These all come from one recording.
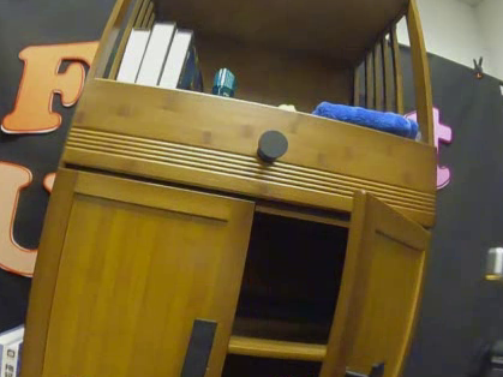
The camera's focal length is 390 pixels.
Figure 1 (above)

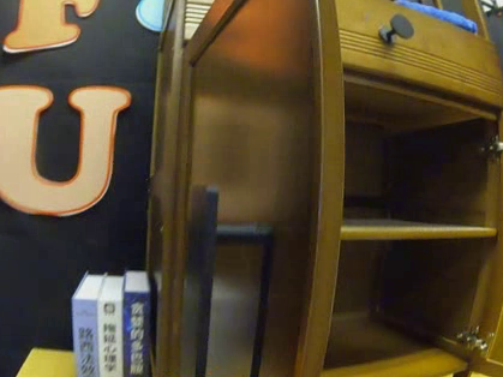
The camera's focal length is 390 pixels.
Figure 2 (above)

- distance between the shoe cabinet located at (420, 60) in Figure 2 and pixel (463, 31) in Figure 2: 15.6 centimetres
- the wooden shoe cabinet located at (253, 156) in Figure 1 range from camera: 53.3 centimetres
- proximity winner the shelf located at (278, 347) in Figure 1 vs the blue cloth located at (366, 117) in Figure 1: The shelf
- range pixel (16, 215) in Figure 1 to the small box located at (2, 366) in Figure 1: 48.2 centimetres
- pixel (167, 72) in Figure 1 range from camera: 64.5 centimetres
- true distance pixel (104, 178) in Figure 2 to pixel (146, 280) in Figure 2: 31.3 centimetres
